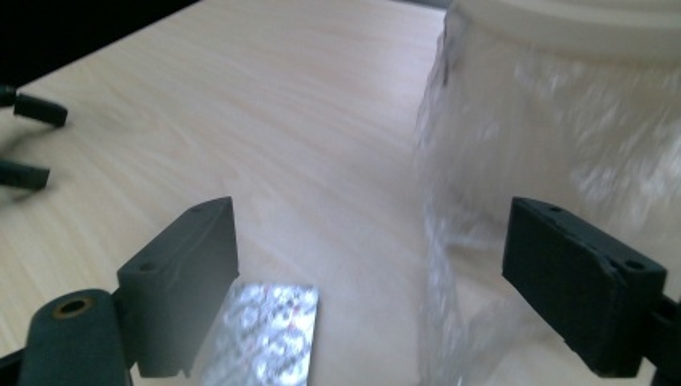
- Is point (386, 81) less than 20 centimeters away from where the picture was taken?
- No.
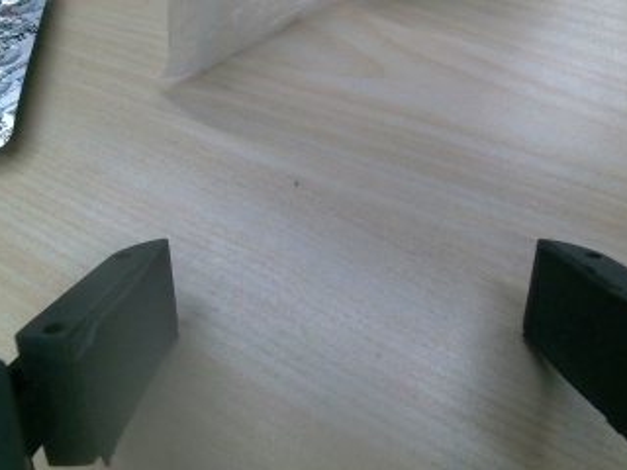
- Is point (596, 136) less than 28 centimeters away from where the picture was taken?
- Yes.
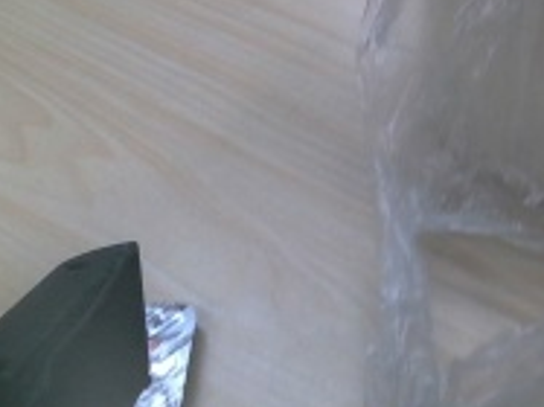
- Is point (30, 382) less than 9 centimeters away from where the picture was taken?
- Yes.
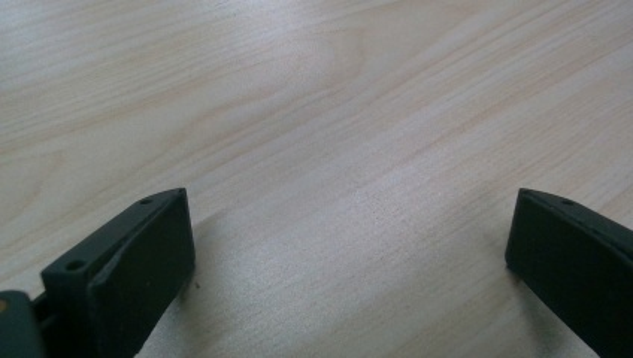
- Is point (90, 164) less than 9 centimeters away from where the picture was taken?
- No.
